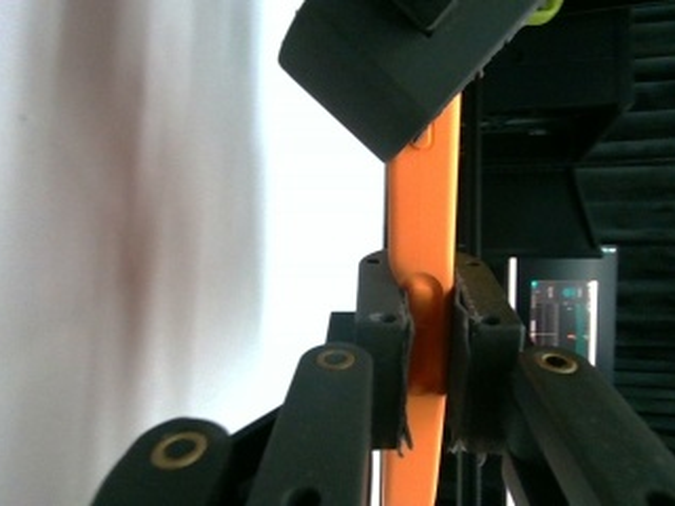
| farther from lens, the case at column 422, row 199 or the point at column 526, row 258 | the point at column 526, row 258 |
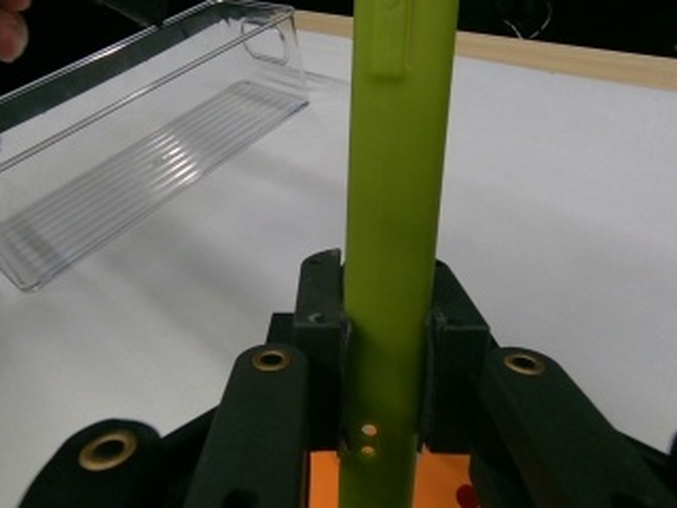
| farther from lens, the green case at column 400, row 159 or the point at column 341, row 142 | the point at column 341, row 142 |
